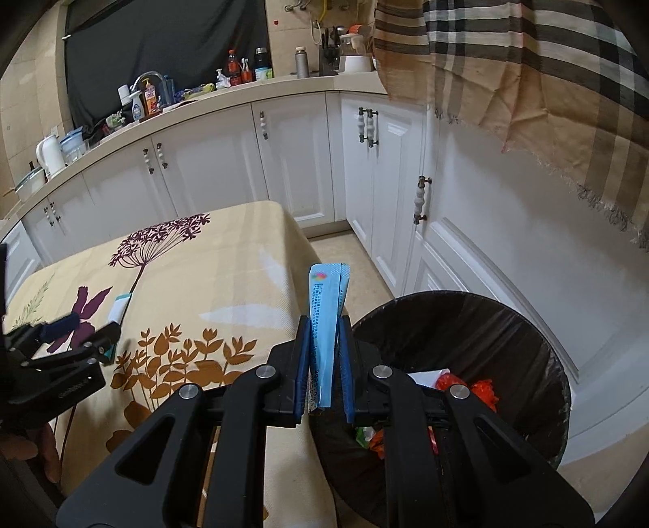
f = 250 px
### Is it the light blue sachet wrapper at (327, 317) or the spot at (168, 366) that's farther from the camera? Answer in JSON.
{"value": "spot at (168, 366)"}

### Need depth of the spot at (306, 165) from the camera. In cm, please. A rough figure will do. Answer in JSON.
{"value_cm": 102}

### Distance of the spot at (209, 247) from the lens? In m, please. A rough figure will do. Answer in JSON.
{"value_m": 0.25}

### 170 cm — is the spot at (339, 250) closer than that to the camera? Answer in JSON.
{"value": true}

